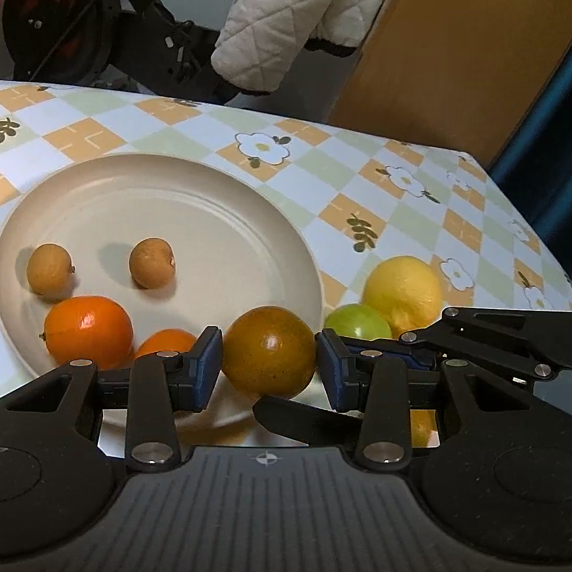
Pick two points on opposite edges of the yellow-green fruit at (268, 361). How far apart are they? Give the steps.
Actual size ≈ 3.5 cm
Endpoints: (267, 394), (271, 306)
Apparent size = sqrt((271 - 267)^2 + (394 - 306)^2) = 88 px
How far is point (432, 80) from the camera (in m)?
0.589
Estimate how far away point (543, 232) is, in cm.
57.3
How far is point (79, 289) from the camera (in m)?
0.206
